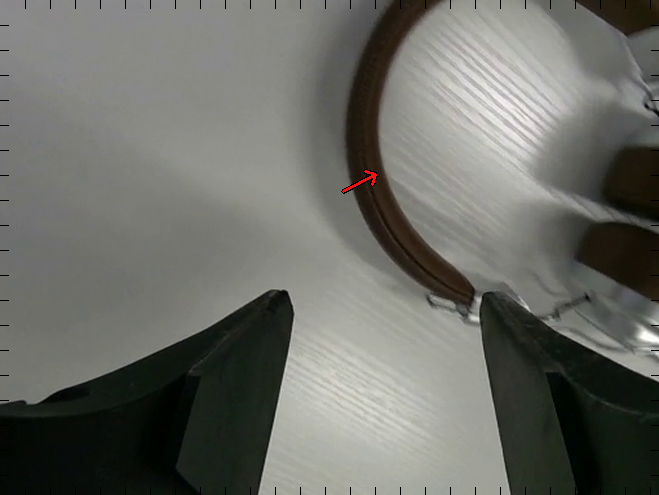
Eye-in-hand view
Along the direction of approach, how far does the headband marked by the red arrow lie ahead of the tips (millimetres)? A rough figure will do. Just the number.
61

